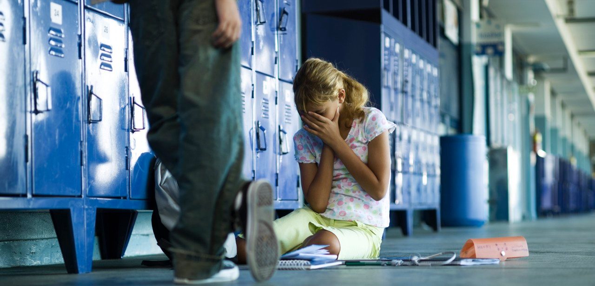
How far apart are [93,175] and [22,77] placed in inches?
20.3

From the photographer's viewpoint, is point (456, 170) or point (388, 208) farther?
point (456, 170)

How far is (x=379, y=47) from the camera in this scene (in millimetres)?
5754

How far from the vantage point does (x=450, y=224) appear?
8812mm

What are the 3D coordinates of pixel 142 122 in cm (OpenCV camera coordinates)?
(-68, -9, 315)

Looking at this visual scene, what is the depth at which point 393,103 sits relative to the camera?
609cm

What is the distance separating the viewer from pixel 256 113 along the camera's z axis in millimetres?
4023

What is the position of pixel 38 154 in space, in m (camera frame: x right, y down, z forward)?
(-0.90, 0.04, 2.49)

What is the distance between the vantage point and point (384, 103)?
5828 millimetres

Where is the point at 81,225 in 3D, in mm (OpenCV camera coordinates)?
(-799, 307, 2660)

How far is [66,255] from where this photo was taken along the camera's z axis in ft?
8.61

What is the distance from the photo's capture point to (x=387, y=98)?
5.91 metres

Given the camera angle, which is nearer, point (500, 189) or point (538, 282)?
point (538, 282)

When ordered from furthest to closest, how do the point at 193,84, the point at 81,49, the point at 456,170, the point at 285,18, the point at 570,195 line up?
the point at 570,195 > the point at 456,170 > the point at 285,18 > the point at 81,49 > the point at 193,84

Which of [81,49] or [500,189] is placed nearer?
[81,49]

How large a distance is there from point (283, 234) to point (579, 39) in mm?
15391

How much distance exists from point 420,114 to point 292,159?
9.52 ft

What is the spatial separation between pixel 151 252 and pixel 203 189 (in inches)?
95.0

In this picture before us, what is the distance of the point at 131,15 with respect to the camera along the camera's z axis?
2.15 m

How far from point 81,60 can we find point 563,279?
186 centimetres

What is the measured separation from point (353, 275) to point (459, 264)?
55cm

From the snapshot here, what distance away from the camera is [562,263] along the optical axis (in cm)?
285

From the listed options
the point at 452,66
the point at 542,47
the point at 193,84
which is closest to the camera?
the point at 193,84
